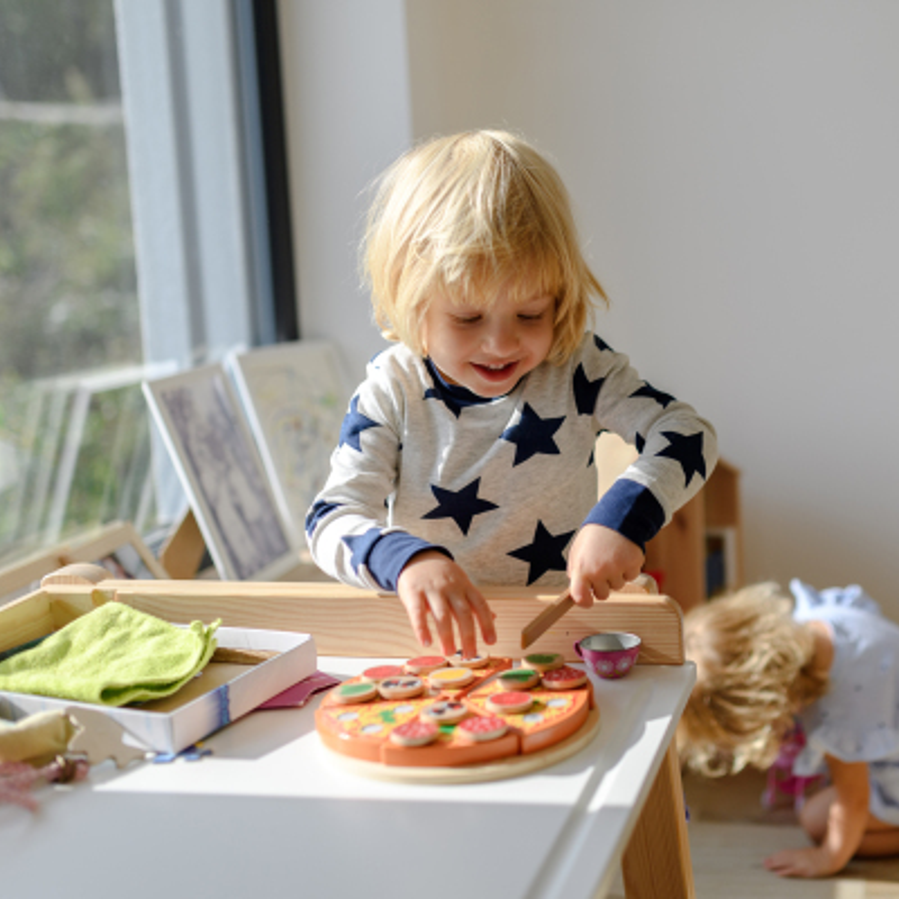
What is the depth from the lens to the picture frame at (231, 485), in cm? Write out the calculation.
Opposite edges: (180, 371), (266, 579)
Actual span across the view ≈ 32.9 cm
Apparent span = √((266 − 180)² + (579 − 371)²) = 225 px
Focal length ≈ 1150 px
Distance = focal length × actual span / apparent span = 1150 × 32.9 / 225 = 168.2 cm
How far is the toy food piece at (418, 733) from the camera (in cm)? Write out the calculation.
Opposite edges: (389, 737), (440, 731)
Actual span across the view ≈ 3.3 cm
Apparent span = √((440 − 389)² + (737 − 731)²) = 51 px
Distance = focal length × actual span / apparent span = 1150 × 3.3 / 51 = 74.4 cm
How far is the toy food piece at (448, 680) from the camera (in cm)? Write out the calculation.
Opposite edges: (427, 680), (476, 676)
Actual span across the view ≈ 3.5 cm
Apparent span = √((476 − 427)² + (680 − 676)²) = 49 px
Distance = focal length × actual span / apparent span = 1150 × 3.5 / 49 = 82.1 cm
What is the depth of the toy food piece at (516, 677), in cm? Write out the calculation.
Opposite edges: (496, 679), (540, 679)
Actual span across the view ≈ 3.0 cm
Apparent span = 540 − 496 = 44 px
Distance = focal length × actual span / apparent span = 1150 × 3.0 / 44 = 78.4 cm
